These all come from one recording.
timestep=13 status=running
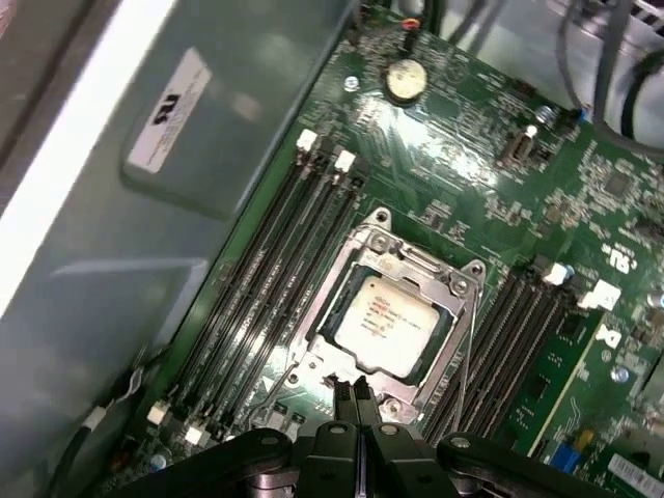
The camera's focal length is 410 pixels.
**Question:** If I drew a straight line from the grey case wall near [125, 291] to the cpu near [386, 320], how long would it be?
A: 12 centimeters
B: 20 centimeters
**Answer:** A

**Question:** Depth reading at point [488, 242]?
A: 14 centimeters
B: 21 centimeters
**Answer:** B

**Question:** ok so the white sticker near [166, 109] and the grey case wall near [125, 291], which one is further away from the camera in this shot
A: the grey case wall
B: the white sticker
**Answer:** A

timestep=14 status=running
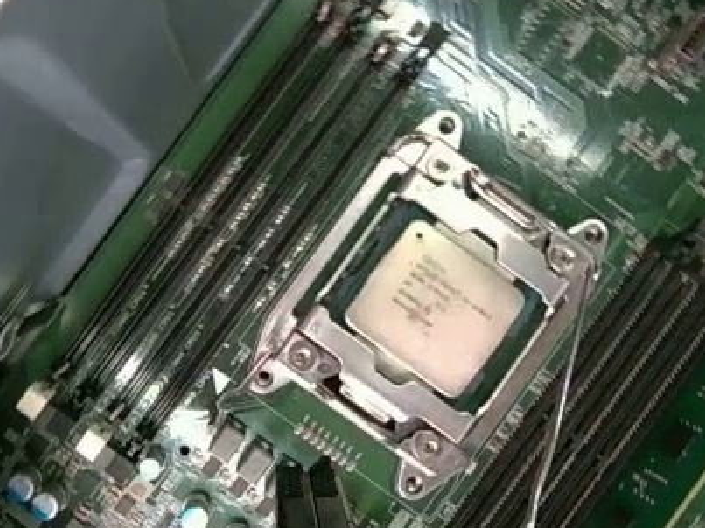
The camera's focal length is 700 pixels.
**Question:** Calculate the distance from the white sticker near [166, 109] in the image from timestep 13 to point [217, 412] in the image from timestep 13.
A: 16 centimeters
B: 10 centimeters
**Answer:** A

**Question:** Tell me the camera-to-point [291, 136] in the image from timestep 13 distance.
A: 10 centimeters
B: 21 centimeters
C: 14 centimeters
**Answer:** B

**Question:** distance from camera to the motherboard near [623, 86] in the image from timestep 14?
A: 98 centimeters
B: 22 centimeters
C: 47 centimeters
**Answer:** B

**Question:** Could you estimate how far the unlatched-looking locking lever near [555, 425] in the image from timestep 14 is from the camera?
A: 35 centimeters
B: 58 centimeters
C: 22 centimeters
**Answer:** C

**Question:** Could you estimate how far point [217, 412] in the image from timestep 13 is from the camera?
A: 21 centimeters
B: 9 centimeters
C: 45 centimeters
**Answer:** A

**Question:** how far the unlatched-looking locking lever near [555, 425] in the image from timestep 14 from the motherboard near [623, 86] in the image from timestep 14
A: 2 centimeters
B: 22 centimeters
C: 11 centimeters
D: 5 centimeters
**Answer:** C

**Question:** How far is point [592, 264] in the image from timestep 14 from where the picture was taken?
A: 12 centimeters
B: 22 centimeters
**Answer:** B

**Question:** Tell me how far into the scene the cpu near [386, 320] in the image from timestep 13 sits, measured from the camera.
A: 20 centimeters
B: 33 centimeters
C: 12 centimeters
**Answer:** A

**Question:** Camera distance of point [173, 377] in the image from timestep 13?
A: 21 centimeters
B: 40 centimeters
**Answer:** A

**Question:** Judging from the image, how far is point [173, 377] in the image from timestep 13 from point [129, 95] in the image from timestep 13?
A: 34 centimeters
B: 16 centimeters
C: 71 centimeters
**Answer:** B

